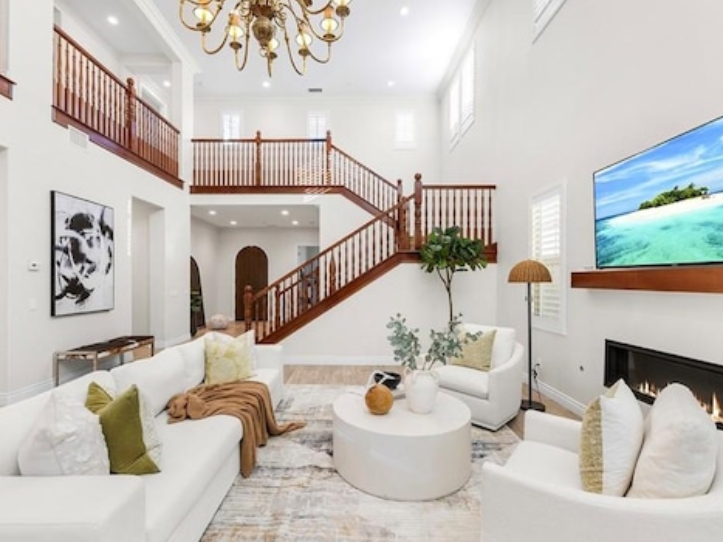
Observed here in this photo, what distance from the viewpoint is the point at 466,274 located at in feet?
20.0

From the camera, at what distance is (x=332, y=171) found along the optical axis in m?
7.99

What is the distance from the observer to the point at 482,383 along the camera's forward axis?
3.61 meters

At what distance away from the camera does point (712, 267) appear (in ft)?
7.50

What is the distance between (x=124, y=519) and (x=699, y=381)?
318cm

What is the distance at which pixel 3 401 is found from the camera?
3575mm

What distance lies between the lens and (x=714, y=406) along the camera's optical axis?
2.44 meters

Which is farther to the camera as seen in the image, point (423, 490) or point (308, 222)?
point (308, 222)

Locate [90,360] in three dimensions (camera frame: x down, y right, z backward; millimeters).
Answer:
(1077, -3282, -4585)

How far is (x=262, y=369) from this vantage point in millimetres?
3942

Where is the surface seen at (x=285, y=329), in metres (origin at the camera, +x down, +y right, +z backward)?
(0.92, -1.21, -6.10)

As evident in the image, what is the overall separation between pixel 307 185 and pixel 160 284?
132 inches

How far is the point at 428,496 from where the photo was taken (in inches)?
92.7

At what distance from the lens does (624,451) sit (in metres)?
1.54

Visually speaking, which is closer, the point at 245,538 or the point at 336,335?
the point at 245,538

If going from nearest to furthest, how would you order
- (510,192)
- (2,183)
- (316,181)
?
(2,183) → (510,192) → (316,181)

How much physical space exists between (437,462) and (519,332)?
10.6 ft

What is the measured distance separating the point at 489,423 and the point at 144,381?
2829 mm

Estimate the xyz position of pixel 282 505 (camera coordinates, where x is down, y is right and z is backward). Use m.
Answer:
(1.38, -0.47, -2.26)

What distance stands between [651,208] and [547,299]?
1.88m

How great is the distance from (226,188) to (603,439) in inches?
298

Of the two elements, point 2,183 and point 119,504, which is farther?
point 2,183

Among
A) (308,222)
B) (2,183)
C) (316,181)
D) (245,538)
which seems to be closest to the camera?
(245,538)
